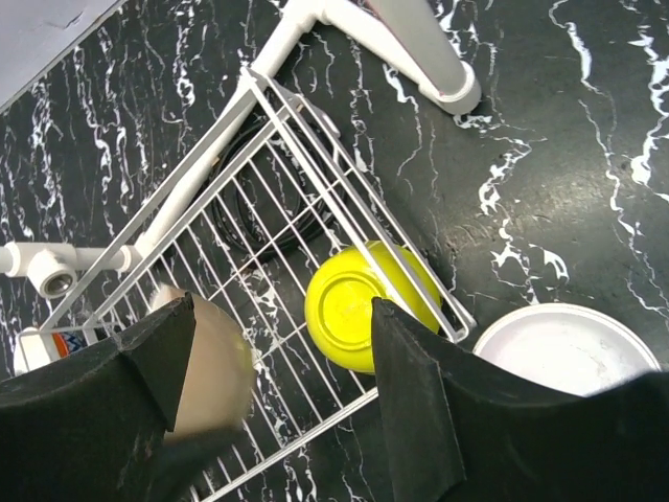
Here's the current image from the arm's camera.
Question: For a person standing where the camera is and facing the same way, which hand, right or left, is nearer to the white bowl @ (558, 344)?
a) left
b) right
Answer: b)

Question: Moving the white bowl @ (558, 344) the least distance sideways to touch a side border, which border, left or right, would it touch?
a) right
b) left
Answer: a)

